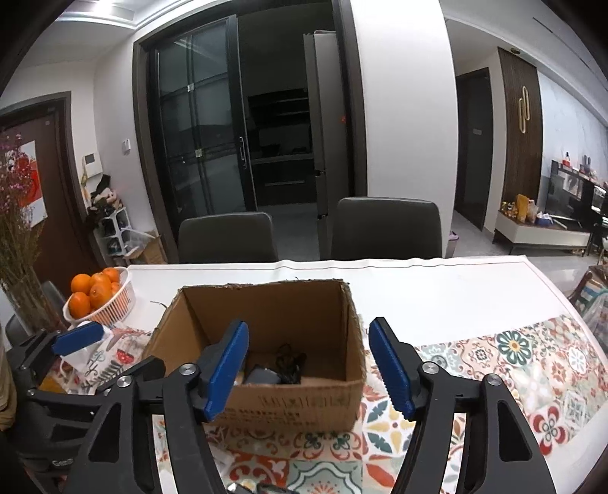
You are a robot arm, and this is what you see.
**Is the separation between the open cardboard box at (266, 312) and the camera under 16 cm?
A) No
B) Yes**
A)

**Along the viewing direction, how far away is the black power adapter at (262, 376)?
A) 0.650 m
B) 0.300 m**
B)

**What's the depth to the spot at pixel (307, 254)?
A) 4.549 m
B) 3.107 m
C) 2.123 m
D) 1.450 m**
C)

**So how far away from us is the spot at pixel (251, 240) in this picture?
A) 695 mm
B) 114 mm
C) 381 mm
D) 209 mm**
A)

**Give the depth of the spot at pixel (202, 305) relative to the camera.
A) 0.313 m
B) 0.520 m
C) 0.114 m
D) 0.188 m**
A)

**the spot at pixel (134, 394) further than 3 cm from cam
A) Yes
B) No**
A)

